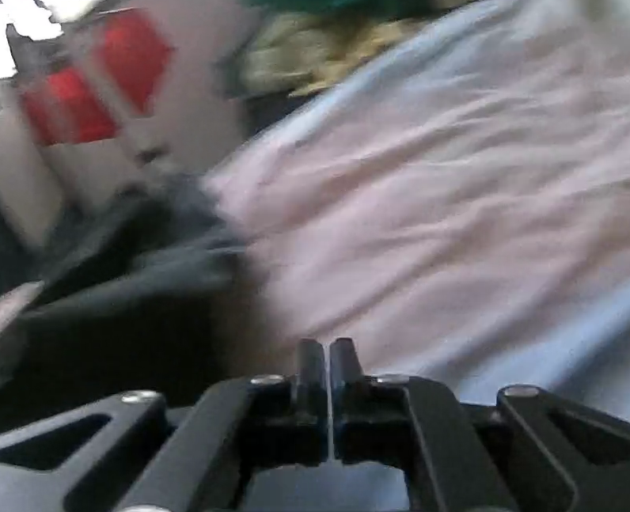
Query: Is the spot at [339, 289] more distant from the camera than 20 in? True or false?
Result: false
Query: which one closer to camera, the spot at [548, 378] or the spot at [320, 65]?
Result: spot at [548, 378]
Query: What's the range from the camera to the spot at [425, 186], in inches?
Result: 14.7
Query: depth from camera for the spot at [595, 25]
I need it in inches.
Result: 16.3
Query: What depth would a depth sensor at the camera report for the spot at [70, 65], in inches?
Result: 47.9
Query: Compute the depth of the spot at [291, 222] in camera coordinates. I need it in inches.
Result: 17.5
